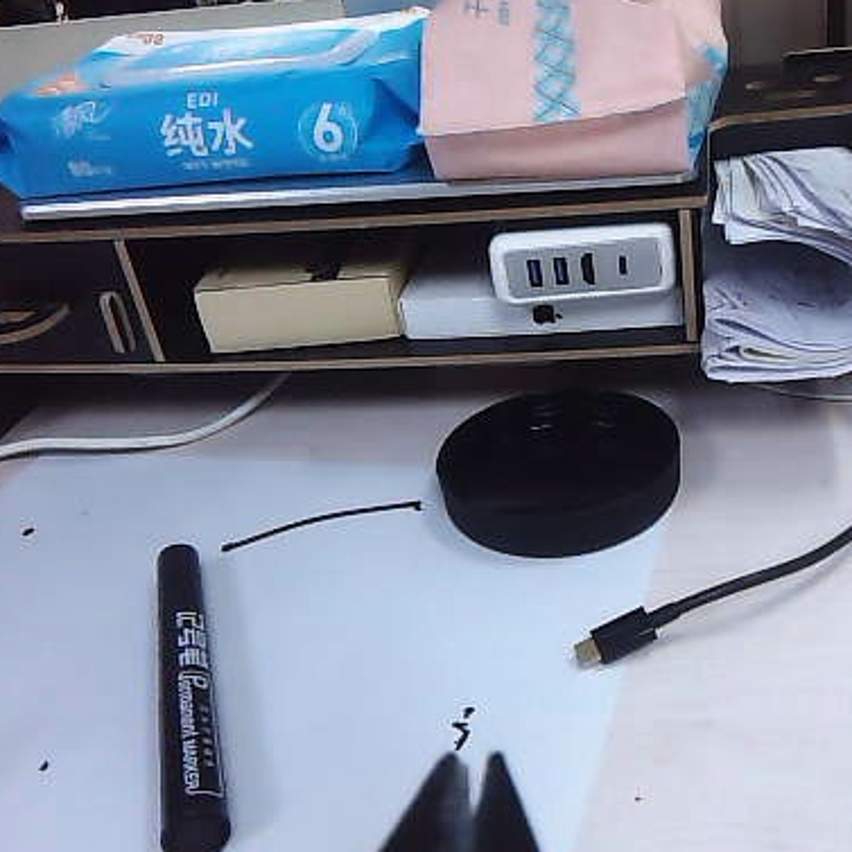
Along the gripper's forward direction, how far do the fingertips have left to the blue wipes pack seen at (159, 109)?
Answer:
That'd be 13.9in.
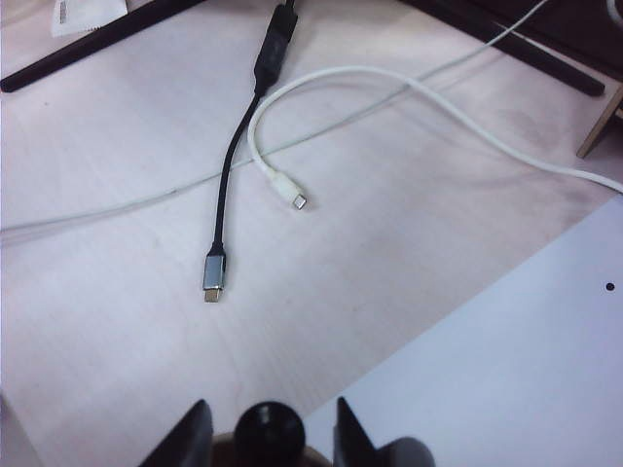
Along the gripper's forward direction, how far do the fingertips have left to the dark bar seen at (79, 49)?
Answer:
That'd be 13.3in.
